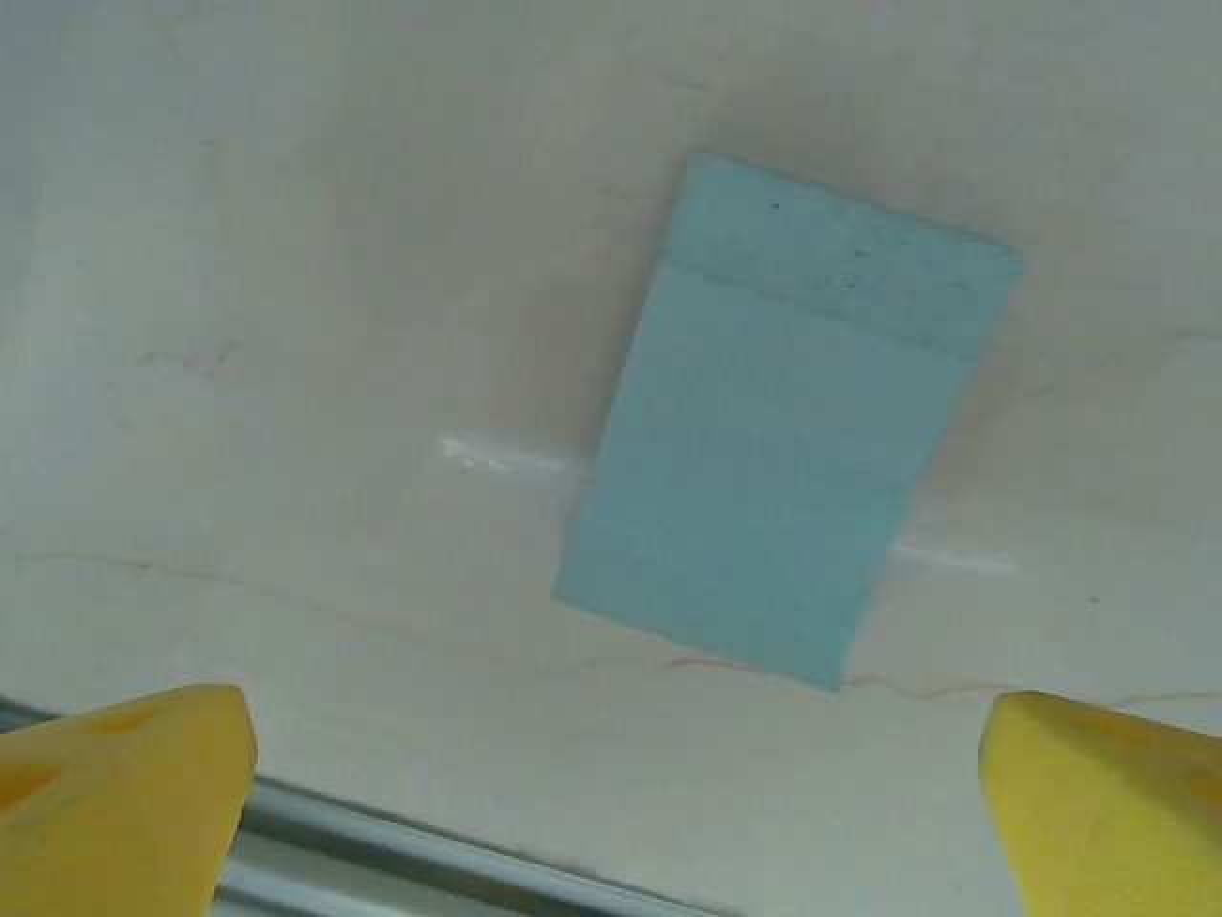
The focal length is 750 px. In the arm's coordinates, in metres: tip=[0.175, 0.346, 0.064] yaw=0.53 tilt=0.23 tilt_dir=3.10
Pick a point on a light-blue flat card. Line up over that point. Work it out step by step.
Light-blue flat card: pixel (783, 497)
Going straight down, the gripper lands at: (658, 588)
Error right in the picture ≈ 0.020 m
Error up in the picture ≈ 0.014 m
Picture right, in the arm's axes = (cos(yaw), sin(yaw)) = (cos(0.53), sin(0.53)) = (0.863, 0.506)
Picture up, in the arm's axes = (-sin(yaw), cos(yaw)) = (-0.506, 0.863)
Move = error right · picture right + error up · picture up = 0.020 · (0.863, 0.506) + 0.014 · (-0.506, 0.863) = (0.010, 0.022) m
Target = tip + move = (0.175, 0.346) + (0.010, 0.022) = (0.185, 0.368) m
Distance to move = √(0.010² + 0.022²) = 0.024 m
Lined up before moving (within 0.02 m)? 0.024 ≥ 0.02, so no
